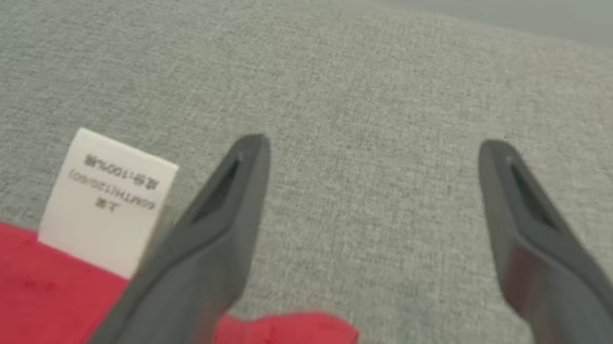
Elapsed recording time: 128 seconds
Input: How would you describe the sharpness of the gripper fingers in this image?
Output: Blurred and out of focus.
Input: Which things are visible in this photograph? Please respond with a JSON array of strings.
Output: ["red fabric item", "white printed label", "grey textured surface", "two grey gripper fingers"]
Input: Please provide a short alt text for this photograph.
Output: A red fabric item with a white printed label lies on a grey textured surface beneath two gripper fingers.
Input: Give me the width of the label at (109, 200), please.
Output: 0.027 m
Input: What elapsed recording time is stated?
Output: 128 seconds.
